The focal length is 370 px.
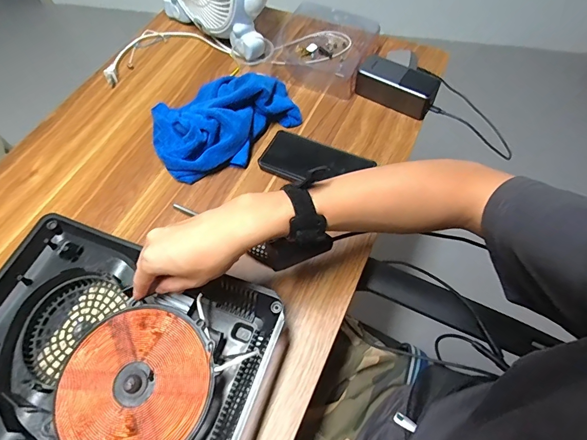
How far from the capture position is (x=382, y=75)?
603 millimetres

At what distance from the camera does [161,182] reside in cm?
57.6

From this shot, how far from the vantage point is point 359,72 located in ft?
2.043

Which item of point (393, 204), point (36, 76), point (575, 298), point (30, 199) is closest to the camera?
point (575, 298)

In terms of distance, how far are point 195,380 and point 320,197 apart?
0.224 metres

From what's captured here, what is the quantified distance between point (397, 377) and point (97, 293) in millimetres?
442

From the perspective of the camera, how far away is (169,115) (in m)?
0.597

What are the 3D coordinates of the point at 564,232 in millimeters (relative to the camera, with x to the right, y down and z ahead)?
(218, 9, 301)

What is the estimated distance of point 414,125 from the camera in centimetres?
62.1

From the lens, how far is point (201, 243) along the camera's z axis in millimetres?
348

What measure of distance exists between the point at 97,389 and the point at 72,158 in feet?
1.277

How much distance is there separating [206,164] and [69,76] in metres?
2.105

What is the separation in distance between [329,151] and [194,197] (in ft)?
0.715

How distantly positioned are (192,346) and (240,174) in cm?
27.0

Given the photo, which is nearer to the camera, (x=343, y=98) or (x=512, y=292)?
(x=512, y=292)

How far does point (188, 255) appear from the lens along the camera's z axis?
349 mm

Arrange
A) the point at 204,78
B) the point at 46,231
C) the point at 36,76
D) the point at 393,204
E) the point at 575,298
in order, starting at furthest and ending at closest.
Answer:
the point at 36,76 > the point at 204,78 > the point at 46,231 > the point at 393,204 > the point at 575,298

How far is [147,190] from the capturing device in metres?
0.570

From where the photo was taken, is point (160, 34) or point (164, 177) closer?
point (164, 177)

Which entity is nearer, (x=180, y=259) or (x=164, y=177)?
(x=180, y=259)

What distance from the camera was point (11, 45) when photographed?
2.091 metres

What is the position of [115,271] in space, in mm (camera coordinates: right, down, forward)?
(-220, 63, 466)

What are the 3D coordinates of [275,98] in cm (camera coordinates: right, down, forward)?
(-3.0, -20.4, 61.9)
